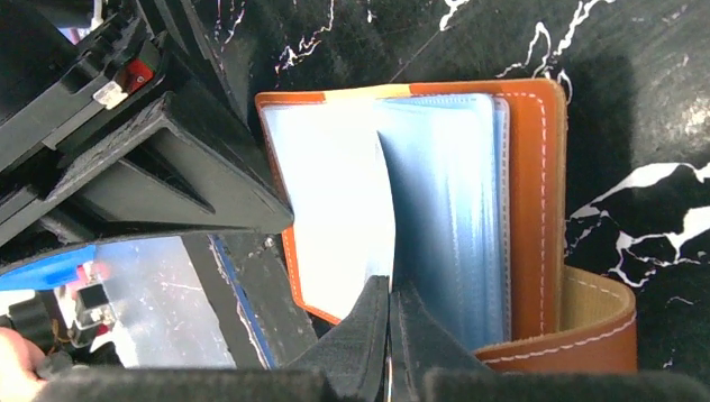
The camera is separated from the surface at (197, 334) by 401 mm.
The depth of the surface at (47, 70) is 177 mm.
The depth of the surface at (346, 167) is 174 mm.
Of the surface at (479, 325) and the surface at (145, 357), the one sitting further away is the surface at (145, 357).
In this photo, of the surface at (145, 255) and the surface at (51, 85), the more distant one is the surface at (145, 255).
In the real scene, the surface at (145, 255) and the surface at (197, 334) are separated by 103 mm, point to point.
